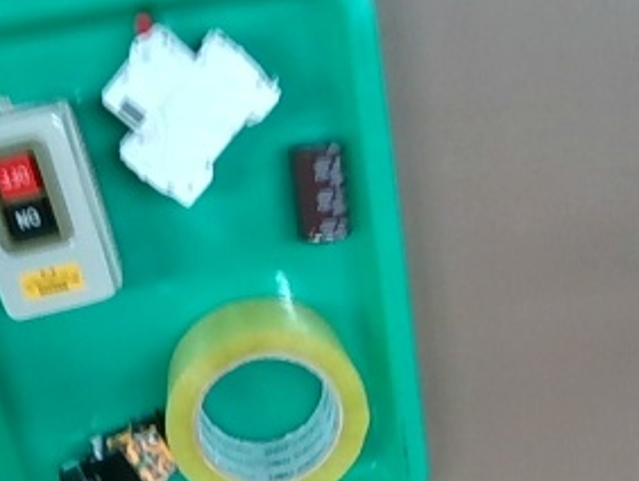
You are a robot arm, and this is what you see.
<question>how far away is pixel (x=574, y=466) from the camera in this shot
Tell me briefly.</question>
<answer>Pixel (x=574, y=466) sits 57 centimeters from the camera.</answer>
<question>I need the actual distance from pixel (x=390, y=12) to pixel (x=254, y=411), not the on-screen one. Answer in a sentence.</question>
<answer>The vector from pixel (x=390, y=12) to pixel (x=254, y=411) has a length of 24 centimeters.</answer>
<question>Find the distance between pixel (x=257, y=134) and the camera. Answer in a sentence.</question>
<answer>The distance between the camera and pixel (x=257, y=134) comes out to 48 centimeters.</answer>
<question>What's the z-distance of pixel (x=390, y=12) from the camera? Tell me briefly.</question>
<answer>The depth of pixel (x=390, y=12) is 47 centimeters.</answer>
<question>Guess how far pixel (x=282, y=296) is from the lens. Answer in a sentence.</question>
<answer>The estimated depth of pixel (x=282, y=296) from the camera is 51 centimeters.</answer>
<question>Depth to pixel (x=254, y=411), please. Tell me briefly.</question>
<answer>Pixel (x=254, y=411) is at a depth of 52 centimeters.</answer>
